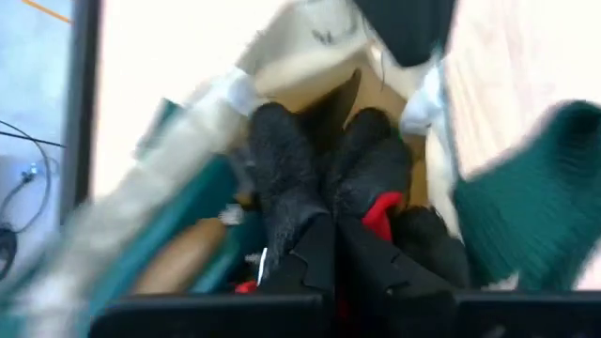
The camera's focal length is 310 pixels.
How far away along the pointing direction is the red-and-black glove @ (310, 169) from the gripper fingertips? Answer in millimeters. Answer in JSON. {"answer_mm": 9}
